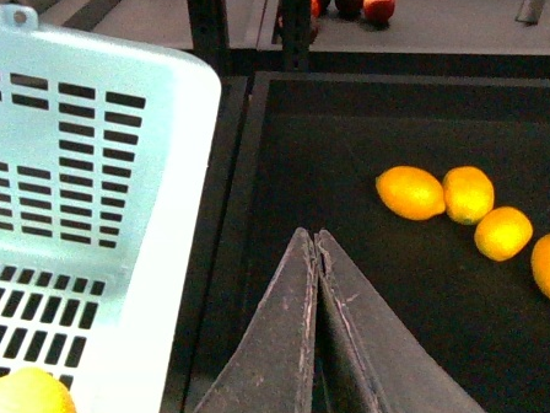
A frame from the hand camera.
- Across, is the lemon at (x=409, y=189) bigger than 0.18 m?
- no
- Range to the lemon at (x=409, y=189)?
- 63.5 cm
